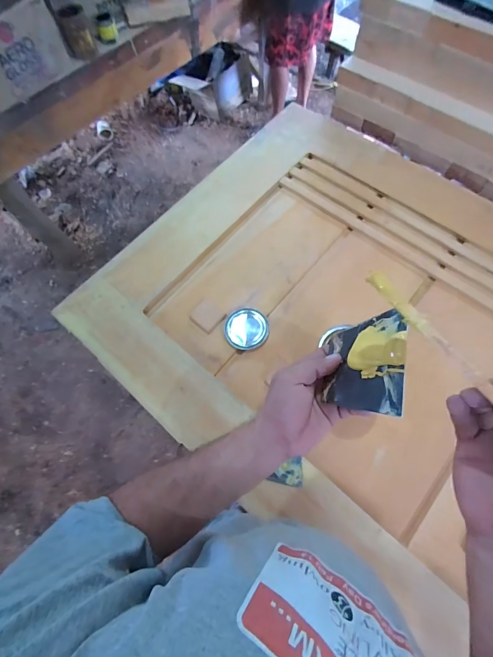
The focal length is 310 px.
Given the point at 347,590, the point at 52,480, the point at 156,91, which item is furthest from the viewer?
the point at 156,91

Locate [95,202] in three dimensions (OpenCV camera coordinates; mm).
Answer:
(-938, -785, 1952)

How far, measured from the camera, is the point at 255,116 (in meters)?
2.24

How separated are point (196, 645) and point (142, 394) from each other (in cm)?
45.5

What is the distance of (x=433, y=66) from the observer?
73.4 cm

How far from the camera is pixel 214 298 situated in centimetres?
71.4

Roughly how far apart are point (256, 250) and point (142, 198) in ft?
4.83

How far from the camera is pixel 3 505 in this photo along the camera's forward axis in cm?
132.6

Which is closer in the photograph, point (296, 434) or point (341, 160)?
point (296, 434)

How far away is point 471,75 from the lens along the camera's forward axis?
70.8cm

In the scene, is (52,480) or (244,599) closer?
(244,599)

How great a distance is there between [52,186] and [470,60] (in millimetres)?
2126

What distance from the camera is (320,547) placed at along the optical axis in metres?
0.38

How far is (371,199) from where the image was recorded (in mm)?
799

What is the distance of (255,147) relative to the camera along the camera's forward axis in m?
0.89

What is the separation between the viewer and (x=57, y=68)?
3.736 feet

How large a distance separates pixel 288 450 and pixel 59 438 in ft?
5.45

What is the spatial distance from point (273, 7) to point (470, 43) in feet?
4.40

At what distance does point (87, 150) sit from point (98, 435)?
5.841 feet

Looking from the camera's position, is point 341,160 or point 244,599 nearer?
point 244,599

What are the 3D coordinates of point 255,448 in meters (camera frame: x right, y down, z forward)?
(0.010, 0.131, 0.341)

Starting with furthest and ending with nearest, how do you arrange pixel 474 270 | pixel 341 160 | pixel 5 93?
pixel 5 93 → pixel 341 160 → pixel 474 270

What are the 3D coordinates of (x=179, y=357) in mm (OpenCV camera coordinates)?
(-140, 60, 660)
